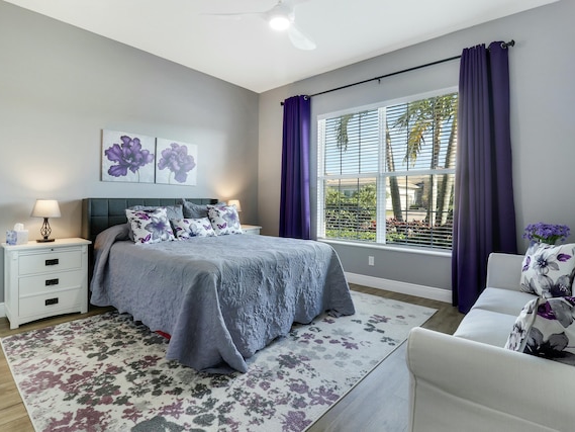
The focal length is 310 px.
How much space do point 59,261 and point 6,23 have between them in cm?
222

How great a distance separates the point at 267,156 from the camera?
16.9 ft

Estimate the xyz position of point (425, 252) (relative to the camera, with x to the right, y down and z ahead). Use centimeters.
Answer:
(158, 42, 358)

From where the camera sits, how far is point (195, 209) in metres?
3.85

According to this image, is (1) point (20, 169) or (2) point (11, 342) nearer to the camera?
(2) point (11, 342)

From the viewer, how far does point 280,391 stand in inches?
70.9

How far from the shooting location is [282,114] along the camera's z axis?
4.91 meters

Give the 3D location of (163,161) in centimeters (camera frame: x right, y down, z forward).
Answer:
(-160, -70, 393)

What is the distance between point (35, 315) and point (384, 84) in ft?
14.4

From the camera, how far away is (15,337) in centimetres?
240

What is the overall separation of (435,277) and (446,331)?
94 cm

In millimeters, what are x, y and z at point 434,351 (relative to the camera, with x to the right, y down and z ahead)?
(474, 440, 1018)

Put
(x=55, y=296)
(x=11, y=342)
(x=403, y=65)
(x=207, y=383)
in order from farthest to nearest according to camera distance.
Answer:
(x=403, y=65), (x=55, y=296), (x=11, y=342), (x=207, y=383)

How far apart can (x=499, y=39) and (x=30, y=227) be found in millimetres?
4922

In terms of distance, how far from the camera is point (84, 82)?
128 inches

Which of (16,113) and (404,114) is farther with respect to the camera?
(404,114)

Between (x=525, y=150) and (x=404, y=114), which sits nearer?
(x=525, y=150)

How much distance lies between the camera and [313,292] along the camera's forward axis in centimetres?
281

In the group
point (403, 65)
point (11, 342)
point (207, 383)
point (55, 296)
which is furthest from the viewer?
point (403, 65)

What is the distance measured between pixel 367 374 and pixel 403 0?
310 cm

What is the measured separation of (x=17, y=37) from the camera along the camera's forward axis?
2820 mm

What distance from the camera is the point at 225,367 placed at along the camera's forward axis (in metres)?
2.00

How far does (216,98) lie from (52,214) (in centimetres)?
275
